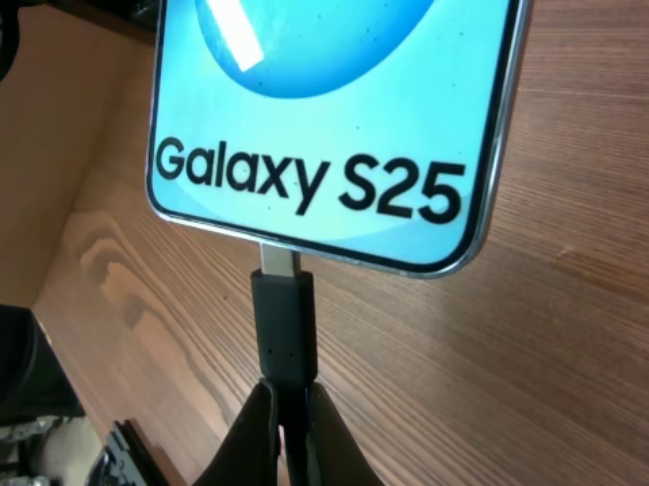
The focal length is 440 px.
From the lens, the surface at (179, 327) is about 0.483 metres away.
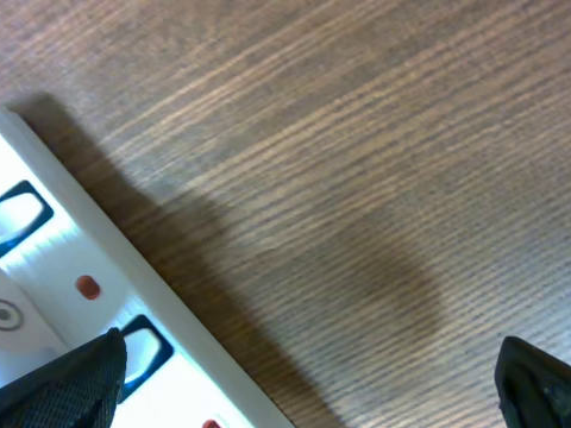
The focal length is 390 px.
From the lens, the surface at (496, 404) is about 0.111 metres away.
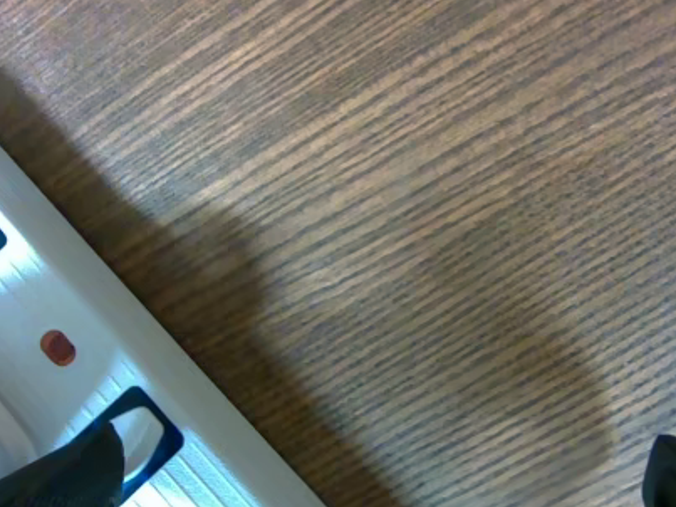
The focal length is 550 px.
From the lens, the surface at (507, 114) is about 0.107 metres away.
